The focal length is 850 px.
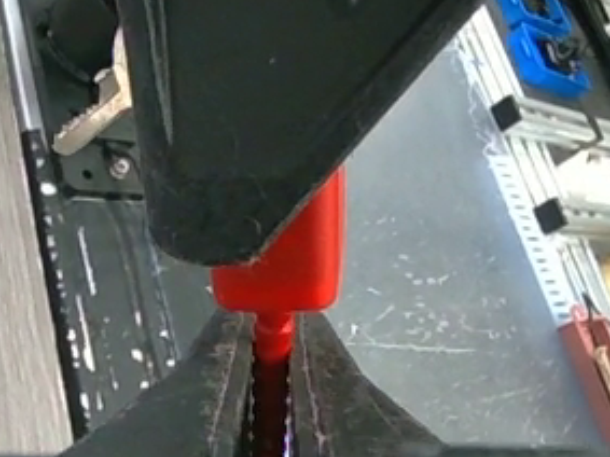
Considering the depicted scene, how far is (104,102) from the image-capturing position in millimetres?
486

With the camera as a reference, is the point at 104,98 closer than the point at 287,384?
No

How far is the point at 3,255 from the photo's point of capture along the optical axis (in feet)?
1.375

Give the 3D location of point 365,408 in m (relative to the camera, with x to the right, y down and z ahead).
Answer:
(0.007, 0.020, 0.095)

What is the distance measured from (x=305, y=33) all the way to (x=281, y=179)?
0.016 meters

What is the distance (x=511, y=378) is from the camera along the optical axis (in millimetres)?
660

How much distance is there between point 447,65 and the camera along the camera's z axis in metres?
0.831

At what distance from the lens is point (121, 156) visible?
48.7cm

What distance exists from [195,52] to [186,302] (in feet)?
1.312

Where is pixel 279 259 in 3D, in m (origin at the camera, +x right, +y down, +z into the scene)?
(-0.003, 0.004, 0.107)

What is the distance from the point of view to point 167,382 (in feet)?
0.334

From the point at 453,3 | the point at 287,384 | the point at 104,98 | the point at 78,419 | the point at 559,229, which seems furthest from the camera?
the point at 559,229

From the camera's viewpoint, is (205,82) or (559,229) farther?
(559,229)

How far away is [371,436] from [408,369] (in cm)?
50.5

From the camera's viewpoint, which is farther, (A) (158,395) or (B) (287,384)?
(B) (287,384)

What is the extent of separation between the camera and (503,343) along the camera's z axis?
674mm

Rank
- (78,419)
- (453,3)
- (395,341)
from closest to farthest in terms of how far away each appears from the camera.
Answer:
(453,3) < (78,419) < (395,341)

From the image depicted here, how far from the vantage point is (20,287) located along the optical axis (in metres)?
0.417

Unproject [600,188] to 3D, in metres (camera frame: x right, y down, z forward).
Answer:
(0.326, -0.044, 0.943)

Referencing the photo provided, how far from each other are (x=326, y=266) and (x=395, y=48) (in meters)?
0.033

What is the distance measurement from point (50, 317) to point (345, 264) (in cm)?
22.8

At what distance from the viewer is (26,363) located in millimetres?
401
